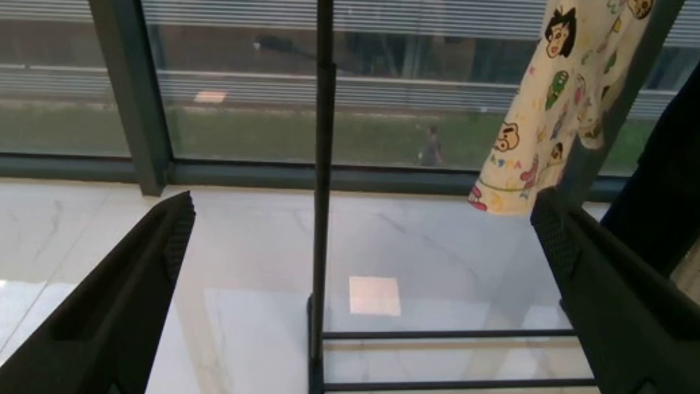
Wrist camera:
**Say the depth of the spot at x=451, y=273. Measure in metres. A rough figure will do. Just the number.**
1.26

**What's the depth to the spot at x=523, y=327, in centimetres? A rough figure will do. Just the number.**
114

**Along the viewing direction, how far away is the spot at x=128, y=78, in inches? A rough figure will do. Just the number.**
46

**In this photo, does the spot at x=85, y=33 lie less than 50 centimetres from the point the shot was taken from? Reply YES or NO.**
NO

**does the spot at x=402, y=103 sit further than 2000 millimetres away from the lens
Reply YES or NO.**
NO

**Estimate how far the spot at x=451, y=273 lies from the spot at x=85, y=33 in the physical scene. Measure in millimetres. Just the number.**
1247

